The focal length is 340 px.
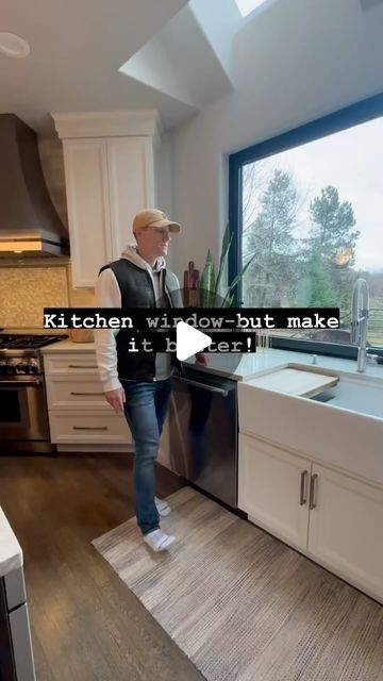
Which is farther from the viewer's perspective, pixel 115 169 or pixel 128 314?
pixel 115 169

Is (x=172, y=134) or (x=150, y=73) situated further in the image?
(x=172, y=134)

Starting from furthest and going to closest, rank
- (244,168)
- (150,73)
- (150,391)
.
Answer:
(244,168), (150,73), (150,391)

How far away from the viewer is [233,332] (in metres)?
1.97

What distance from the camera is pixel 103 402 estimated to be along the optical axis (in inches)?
93.0

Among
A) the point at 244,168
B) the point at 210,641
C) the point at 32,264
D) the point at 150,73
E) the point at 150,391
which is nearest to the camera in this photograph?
the point at 210,641

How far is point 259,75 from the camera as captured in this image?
197cm

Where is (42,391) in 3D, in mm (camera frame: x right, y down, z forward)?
(-1033, 349, 2365)

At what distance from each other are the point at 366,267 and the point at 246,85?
1308 millimetres

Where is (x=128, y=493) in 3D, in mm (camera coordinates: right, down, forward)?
(-372, 897, 2010)

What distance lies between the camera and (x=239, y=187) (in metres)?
2.29

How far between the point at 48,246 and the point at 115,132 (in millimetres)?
866

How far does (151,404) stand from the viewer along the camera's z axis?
5.10 feet

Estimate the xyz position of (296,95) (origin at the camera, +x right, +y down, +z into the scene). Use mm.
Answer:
(562, -1316, 1836)

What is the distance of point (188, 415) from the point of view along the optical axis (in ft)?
6.27

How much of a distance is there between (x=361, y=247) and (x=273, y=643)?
1.74 metres

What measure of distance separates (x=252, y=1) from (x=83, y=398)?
8.63ft

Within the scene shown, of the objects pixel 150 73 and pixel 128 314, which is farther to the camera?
pixel 150 73

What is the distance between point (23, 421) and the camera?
2.39 metres

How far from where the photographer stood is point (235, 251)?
7.77ft

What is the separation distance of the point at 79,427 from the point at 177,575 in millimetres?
1269

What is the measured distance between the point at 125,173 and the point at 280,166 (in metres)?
0.99

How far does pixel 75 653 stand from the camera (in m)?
1.14
